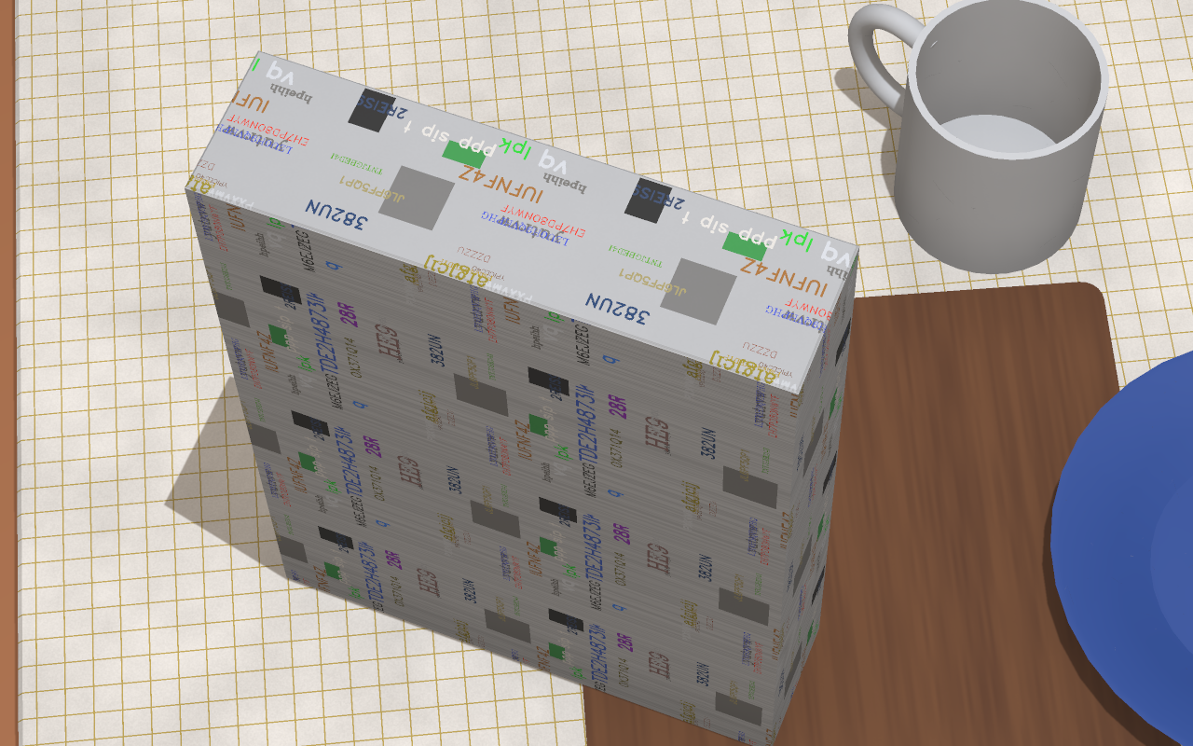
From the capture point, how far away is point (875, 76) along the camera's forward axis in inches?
48.63

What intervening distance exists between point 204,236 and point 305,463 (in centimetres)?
14.4

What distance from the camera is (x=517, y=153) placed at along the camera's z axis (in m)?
0.92

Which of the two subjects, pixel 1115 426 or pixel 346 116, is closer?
pixel 346 116

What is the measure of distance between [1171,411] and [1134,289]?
0.07 meters

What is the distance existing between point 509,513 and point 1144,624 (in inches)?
10.24

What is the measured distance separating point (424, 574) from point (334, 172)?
23.2 centimetres

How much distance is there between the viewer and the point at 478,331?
3.038 feet

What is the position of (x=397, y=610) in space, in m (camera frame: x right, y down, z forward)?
(-0.074, 0.089, 1.150)

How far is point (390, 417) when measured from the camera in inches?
39.52

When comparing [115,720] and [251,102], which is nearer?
[251,102]

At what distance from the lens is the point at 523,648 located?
113.4cm

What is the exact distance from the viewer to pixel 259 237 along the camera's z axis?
3.046 ft

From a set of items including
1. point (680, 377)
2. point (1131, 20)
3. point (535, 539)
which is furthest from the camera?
point (1131, 20)

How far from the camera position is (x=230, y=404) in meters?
1.20

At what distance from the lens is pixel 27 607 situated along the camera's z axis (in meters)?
1.16

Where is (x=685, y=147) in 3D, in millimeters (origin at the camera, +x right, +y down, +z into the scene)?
(36, -92, 1256)
